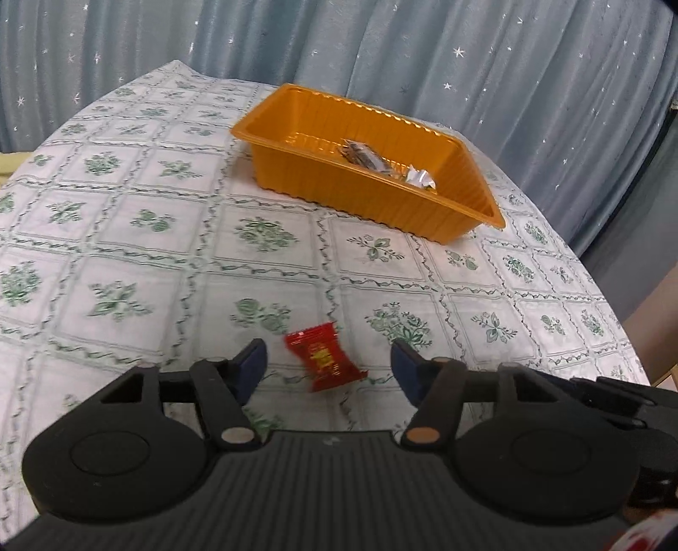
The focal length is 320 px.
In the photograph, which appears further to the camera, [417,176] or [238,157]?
[417,176]

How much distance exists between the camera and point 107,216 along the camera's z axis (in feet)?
0.741

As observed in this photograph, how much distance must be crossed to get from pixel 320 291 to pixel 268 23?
0.708m

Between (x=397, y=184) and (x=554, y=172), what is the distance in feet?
3.745

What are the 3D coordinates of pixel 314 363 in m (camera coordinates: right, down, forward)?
(-0.010, 0.057, 0.185)

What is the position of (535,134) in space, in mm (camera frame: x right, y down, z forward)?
(651, -425, 784)

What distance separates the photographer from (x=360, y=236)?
0.979 ft

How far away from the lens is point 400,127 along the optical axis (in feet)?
1.339

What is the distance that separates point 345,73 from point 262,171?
0.523 meters

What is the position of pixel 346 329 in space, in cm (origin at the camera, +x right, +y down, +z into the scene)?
(1.1, 4.3, 21.7)

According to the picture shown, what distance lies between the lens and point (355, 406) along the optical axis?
0.582 ft

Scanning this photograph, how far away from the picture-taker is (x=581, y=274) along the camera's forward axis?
391 millimetres

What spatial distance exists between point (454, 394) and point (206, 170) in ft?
1.043

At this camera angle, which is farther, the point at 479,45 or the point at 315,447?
the point at 479,45

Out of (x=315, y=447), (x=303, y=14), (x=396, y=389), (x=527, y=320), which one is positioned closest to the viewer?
(x=315, y=447)

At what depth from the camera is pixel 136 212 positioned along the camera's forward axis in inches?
9.43

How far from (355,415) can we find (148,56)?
33.24 inches

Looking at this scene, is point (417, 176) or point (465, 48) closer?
point (417, 176)

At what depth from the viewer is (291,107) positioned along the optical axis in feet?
1.289

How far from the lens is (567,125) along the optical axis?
79.7 cm

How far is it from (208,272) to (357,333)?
0.379 ft

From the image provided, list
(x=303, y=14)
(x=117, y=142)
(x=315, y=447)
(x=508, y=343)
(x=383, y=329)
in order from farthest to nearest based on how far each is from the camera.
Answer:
(x=303, y=14)
(x=117, y=142)
(x=508, y=343)
(x=383, y=329)
(x=315, y=447)

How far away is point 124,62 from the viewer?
1.759 feet
